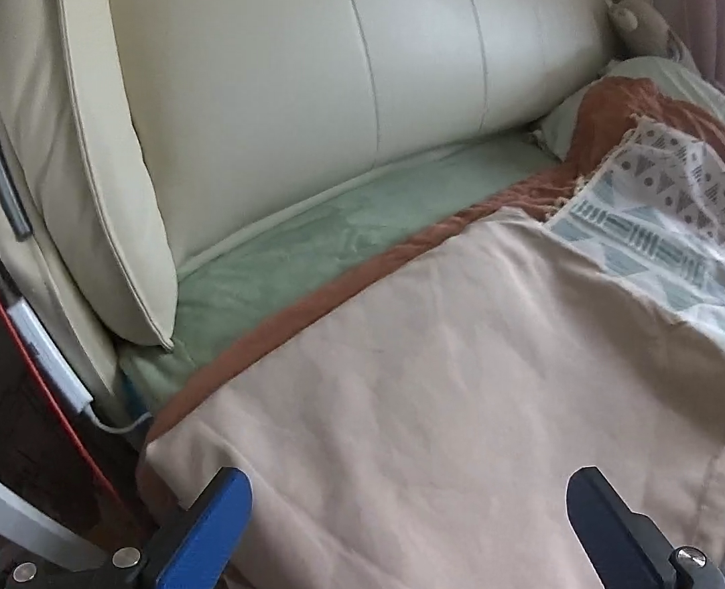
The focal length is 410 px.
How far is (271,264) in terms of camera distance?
39.4cm

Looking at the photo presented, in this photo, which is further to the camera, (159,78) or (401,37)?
(401,37)

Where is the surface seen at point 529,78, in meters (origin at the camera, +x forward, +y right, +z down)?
(0.598, 0.270, -0.385)

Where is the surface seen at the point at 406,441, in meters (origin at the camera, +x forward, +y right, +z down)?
(0.196, 0.022, 0.073)

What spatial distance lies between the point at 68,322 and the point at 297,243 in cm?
23.9

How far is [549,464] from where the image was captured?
195 mm

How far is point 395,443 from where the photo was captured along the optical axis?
195 mm

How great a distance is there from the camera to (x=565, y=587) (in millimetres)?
140

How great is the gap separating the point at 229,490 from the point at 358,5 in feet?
1.413

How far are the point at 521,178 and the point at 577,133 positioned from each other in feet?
0.735

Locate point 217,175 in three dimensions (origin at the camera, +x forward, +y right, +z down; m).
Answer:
(0.333, -0.126, -0.106)

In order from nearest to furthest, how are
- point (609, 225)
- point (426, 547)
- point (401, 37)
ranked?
point (426, 547), point (401, 37), point (609, 225)

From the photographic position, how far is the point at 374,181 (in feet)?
1.685

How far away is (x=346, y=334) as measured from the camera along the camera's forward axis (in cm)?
25.0

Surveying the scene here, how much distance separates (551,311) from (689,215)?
458mm

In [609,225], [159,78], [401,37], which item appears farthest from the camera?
[609,225]

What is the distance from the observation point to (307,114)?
366 millimetres

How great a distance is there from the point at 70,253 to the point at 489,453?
0.304 meters

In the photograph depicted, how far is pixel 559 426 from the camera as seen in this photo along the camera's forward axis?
214 millimetres

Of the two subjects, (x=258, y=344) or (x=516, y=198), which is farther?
(x=516, y=198)

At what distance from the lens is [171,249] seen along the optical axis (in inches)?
13.08

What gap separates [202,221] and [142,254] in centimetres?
8.5

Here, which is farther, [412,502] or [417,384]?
[417,384]
